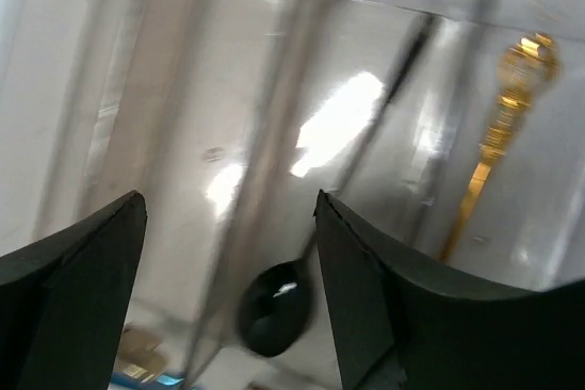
1. Suppose you drive the end effector forward by 4.1 cm. Would you still come up short of the gold utensil at pixel x=530, y=65?
yes
2. Checking alignment with the gold utensil at pixel x=530, y=65: does the arm go left or right?
right
3. Which way is the black spoon from the gripper, left or right?
right
